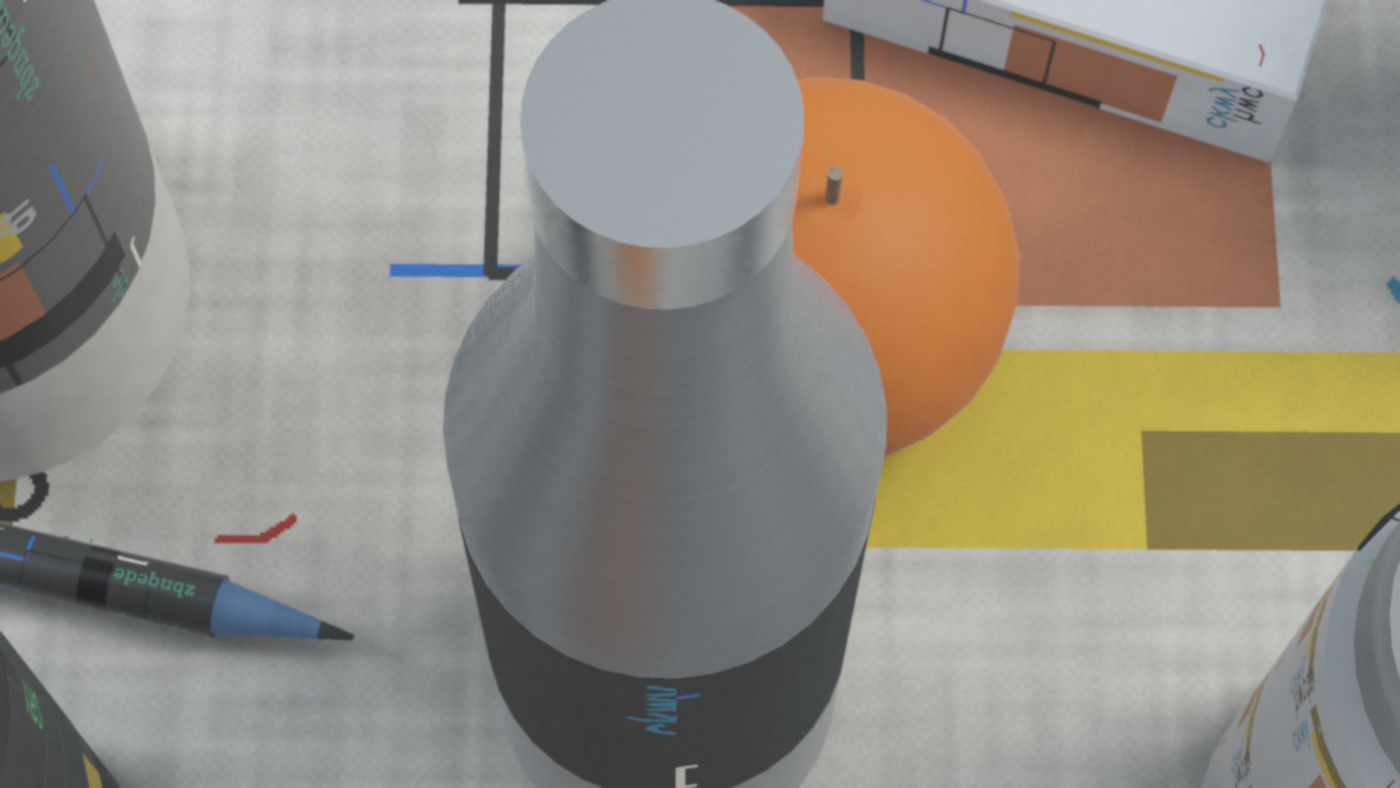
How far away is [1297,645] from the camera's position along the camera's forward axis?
44.3 centimetres

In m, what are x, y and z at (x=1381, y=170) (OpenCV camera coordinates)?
(0.130, -0.043, 0.565)

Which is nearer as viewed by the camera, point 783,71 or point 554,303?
point 783,71

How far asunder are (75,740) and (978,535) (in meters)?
0.169

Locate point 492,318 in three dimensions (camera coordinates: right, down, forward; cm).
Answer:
(-2.7, -1.0, 38.6)

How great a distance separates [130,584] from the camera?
1.715 feet

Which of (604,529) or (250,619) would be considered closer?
(604,529)

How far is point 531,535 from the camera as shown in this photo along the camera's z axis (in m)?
0.383

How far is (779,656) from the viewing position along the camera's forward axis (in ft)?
1.368

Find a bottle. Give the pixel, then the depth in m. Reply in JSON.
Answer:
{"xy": [664, 420], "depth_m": 0.354}

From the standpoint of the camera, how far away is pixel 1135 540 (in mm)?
539

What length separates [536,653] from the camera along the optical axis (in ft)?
1.382

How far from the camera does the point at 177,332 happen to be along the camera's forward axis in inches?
21.59

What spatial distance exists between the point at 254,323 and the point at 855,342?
7.51 inches

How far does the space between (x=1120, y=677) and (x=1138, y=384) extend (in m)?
0.056

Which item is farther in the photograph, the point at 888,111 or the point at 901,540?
the point at 901,540

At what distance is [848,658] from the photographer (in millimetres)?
531

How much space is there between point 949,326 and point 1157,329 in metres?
0.071
